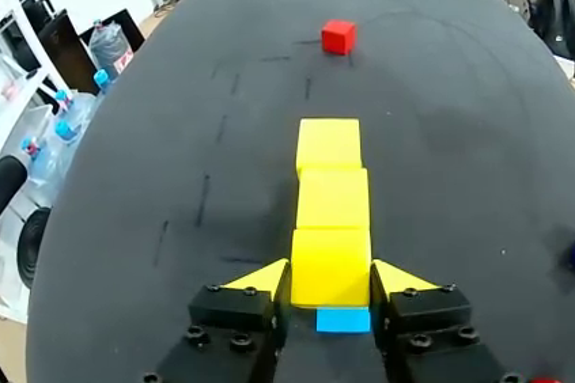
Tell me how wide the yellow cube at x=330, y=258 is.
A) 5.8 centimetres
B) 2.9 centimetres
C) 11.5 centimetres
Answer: B
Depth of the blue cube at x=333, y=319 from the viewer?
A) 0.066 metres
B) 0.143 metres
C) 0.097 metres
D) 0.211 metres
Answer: B
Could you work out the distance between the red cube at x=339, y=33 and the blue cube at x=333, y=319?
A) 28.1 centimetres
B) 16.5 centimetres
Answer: A
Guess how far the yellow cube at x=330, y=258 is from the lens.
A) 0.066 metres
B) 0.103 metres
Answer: B
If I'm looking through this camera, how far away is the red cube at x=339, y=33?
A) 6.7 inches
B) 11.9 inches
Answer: B
